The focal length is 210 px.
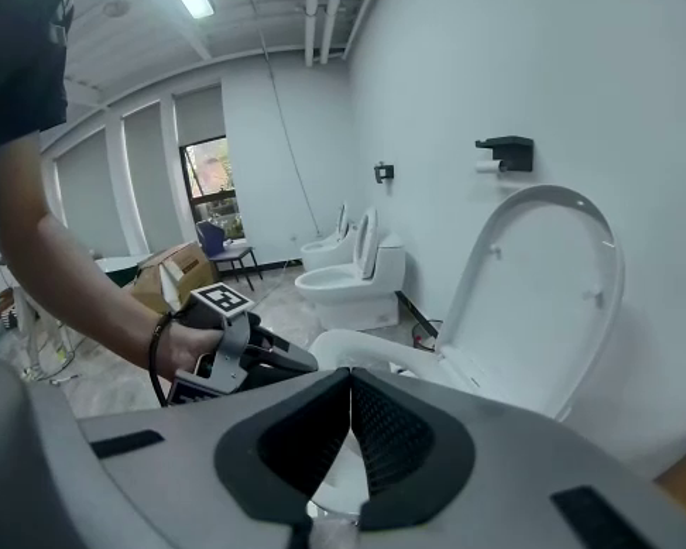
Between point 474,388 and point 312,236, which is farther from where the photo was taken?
point 312,236

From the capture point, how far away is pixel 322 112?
7.374ft

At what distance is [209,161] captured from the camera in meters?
2.563

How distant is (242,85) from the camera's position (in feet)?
6.592

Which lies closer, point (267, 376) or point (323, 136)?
point (267, 376)

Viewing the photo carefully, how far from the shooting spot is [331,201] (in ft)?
8.756

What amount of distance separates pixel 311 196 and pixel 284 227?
1.754 feet

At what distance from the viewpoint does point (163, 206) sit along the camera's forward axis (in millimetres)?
2416

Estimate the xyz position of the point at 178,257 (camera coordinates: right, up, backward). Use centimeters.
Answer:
(-144.7, 14.1, -165.0)

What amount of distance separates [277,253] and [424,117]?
7.800 ft

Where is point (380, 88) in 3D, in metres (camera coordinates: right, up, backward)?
(0.281, 1.497, -1.379)

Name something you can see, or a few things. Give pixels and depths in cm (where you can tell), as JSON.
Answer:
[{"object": "seat", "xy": [370, 350]}, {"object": "lid", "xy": [539, 288], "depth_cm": 36.4}]

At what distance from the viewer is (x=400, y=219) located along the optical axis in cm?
157.8

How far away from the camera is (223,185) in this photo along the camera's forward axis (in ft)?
8.951

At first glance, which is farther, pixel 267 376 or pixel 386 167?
pixel 386 167

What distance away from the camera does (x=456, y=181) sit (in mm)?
866

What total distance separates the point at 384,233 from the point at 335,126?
1845 mm

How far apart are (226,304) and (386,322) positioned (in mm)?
1399
